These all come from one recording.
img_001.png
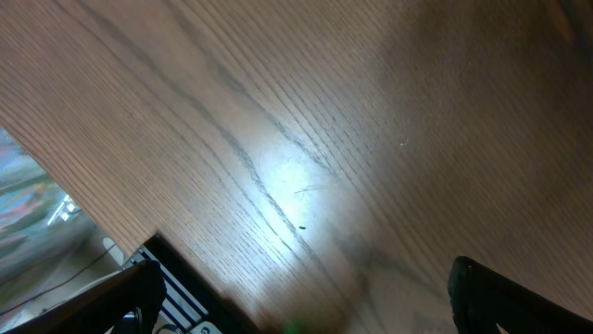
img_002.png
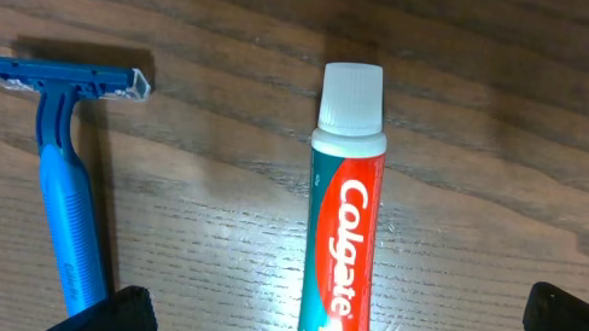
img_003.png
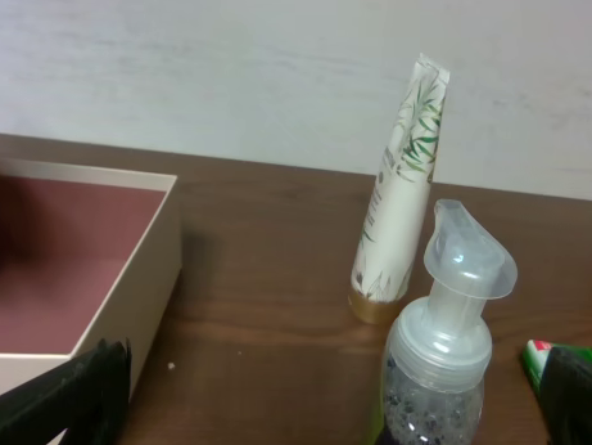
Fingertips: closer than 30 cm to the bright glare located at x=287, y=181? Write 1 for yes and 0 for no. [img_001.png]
1
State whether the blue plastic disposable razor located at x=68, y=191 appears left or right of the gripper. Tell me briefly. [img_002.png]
Confirmed: left.
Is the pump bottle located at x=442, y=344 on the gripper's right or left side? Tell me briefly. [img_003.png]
Confirmed: right.
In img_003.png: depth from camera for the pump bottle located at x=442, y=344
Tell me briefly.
Roughly 16.6 cm from the viewpoint.
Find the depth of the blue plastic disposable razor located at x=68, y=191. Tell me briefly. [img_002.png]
Close to 11.4 cm.
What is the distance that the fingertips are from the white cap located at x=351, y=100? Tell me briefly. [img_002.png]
Approximately 5.2 cm.
